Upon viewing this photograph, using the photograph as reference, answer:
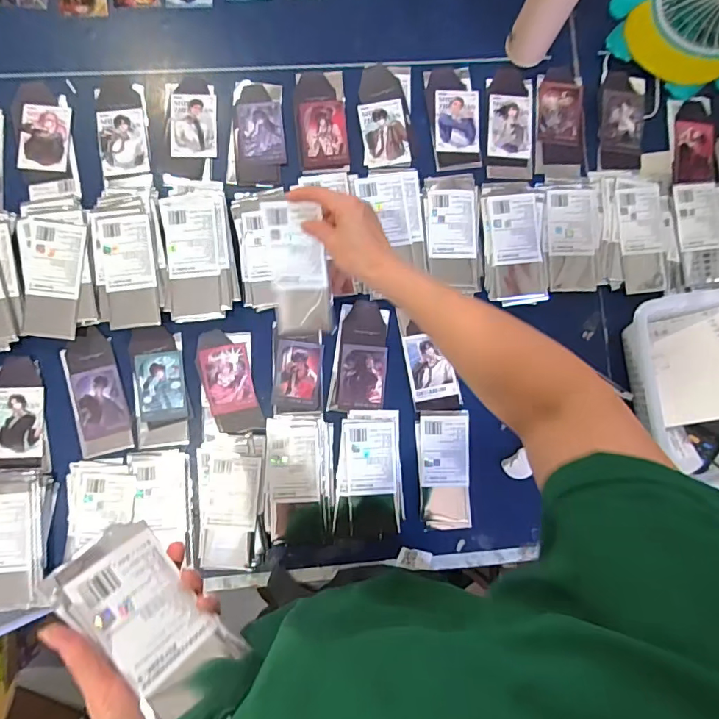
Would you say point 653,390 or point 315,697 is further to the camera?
point 653,390

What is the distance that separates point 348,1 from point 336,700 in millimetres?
901

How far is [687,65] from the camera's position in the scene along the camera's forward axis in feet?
2.372

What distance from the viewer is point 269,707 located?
0.267m

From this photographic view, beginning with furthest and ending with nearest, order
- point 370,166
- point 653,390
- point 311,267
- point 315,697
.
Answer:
point 370,166, point 653,390, point 311,267, point 315,697

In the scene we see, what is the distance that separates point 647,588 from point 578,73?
2.605 feet

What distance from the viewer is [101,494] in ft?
2.116

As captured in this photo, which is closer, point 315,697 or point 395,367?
point 315,697

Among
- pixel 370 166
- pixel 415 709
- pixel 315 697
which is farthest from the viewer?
pixel 370 166

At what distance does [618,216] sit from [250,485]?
680mm

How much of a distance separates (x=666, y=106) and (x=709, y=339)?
15.42 inches

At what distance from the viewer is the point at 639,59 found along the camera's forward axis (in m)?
0.752

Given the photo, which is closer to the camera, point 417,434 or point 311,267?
point 311,267

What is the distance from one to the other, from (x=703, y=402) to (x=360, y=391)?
465mm

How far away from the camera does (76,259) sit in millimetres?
644

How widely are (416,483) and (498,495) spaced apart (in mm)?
118

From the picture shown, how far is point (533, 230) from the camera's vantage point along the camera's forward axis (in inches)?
27.05

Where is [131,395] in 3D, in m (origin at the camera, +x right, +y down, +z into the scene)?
(-0.324, 0.052, 0.665)

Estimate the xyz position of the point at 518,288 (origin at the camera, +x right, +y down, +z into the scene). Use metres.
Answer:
(0.233, -0.104, 0.685)

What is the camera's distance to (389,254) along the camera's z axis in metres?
0.463

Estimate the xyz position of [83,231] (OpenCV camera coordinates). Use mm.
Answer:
(-383, -177, 649)

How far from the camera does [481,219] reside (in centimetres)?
69.8

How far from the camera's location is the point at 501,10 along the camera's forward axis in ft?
2.396
